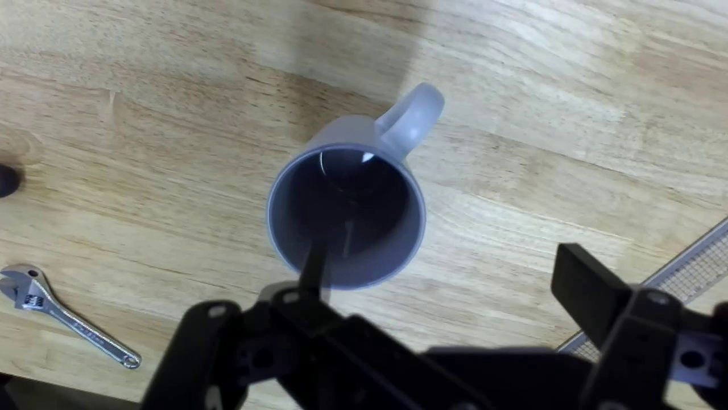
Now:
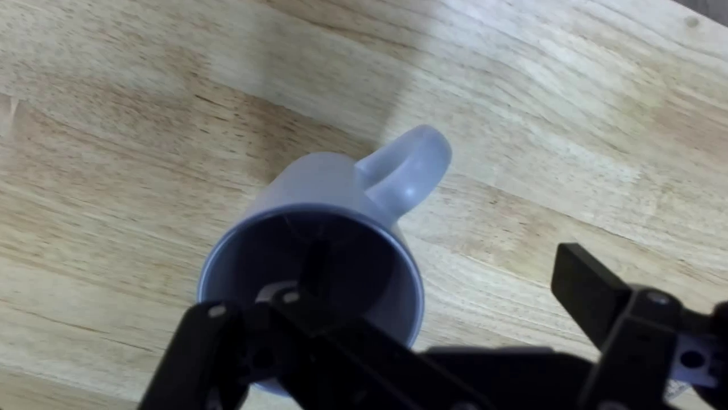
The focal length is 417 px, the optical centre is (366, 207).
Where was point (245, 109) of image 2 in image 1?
[285, 85]
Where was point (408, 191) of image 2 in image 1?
[412, 132]
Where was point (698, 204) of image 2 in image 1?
[681, 136]
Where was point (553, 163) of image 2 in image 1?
[545, 110]
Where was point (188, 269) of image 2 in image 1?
[249, 219]
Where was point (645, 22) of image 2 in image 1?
out of view
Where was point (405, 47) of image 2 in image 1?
[411, 21]
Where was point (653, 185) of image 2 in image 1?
[637, 122]
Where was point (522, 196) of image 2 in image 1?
[521, 140]
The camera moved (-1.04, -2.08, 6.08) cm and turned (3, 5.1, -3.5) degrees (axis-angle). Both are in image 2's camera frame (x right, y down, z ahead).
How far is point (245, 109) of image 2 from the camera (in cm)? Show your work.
Match in image 1: (285, 85)
Lens distortion: small
Corrected for the turn = (285, 85) rotated by (-3, -5.1, 3.5) degrees = (254, 100)
Shift in x = 254 − 245 = 9 px, too small to triangulate
Depth ≈ 25.5 cm
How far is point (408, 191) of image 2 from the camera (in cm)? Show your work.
Match in image 1: (412, 132)
Lens distortion: small
Corrected for the turn = (412, 132) rotated by (-3, -5.1, 3.5) degrees = (378, 157)
Shift in y = 157 − 191 = -34 px
Pixels from centre = 157 − 207 = -50 px
Depth = (focal length × move down − pixels from centre × move ahead) ÷ shift = (417 × (-2.08) − (-50) × 6.08) ÷ (-34) = (-867.36 − (-304)) ÷ (-34) = -563.36 ÷ (-34) = 16.6 cm
